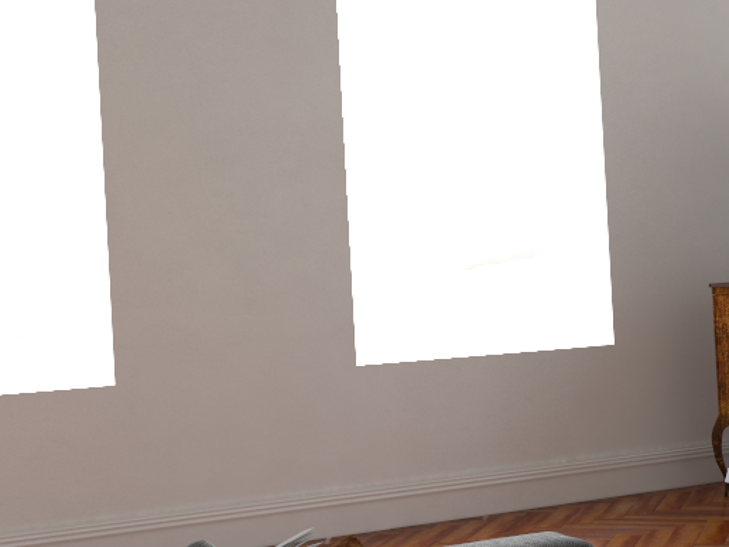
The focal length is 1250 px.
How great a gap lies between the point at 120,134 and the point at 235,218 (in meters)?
0.70

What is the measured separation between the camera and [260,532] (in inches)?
250

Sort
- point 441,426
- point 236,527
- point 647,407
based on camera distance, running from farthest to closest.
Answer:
point 647,407, point 441,426, point 236,527

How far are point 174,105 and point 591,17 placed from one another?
8.54 feet

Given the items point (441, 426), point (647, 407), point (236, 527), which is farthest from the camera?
point (647, 407)

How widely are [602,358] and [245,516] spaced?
7.55ft

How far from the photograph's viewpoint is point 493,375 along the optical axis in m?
6.93

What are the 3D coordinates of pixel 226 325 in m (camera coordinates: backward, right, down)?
(-6.32, -0.69, 0.26)

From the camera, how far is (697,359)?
7.50 m

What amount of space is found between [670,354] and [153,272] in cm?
315

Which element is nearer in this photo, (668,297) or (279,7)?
(279,7)

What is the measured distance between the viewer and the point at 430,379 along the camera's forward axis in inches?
267

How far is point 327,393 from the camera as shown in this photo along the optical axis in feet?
21.4

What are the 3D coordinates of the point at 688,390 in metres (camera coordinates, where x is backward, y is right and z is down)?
(-7.47, 1.94, 0.70)

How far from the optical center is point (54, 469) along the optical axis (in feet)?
19.5

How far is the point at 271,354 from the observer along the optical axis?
6414 millimetres

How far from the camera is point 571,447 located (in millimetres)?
7120

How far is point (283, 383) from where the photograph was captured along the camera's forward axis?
643 cm

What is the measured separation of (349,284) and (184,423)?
3.71ft

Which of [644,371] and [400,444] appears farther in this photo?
[644,371]

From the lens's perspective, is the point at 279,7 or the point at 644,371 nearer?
the point at 279,7

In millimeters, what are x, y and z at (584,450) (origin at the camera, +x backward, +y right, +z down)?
(-7155, 1261, 1014)

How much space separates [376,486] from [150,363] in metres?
1.38
